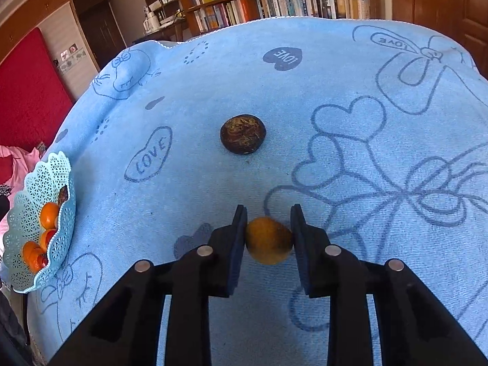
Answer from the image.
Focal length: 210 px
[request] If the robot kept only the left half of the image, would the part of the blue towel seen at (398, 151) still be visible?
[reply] No.
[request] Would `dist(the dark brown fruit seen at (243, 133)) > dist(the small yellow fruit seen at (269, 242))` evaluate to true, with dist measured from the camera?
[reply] Yes.
